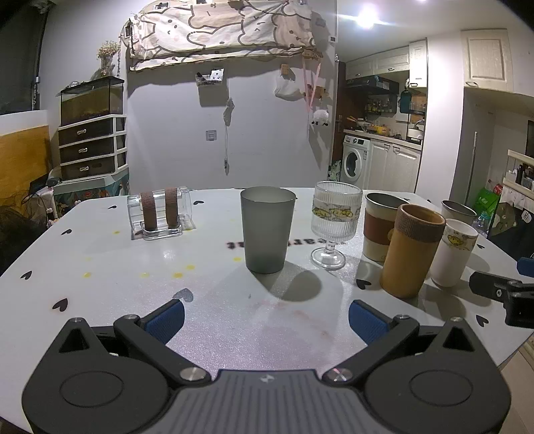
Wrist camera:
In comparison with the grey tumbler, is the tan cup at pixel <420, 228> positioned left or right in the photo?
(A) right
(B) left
(A) right
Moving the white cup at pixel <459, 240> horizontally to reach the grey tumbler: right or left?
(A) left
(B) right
(A) left
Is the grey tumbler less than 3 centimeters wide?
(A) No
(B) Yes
(A) No
